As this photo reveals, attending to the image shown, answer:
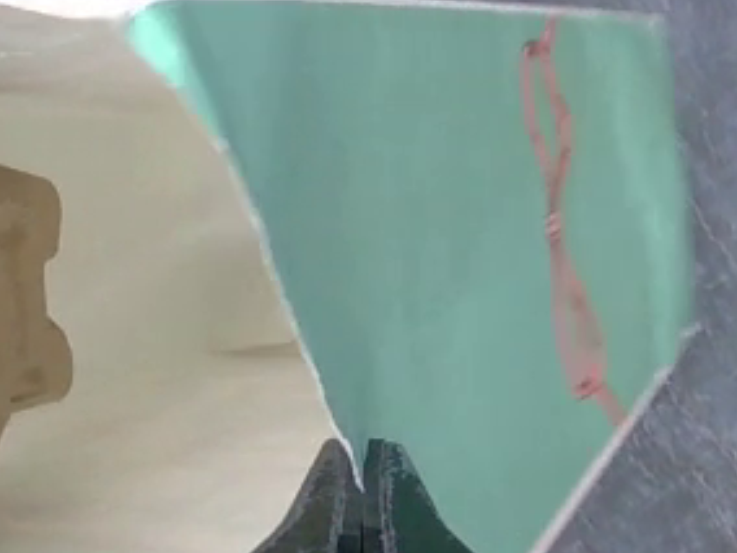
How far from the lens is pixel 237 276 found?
402 millimetres

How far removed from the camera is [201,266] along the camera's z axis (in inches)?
15.80

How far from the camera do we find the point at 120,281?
1.295ft

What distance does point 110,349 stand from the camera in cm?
39.2

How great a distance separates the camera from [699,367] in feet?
1.549

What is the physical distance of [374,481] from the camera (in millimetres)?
126

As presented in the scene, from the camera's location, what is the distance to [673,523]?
47.3 centimetres
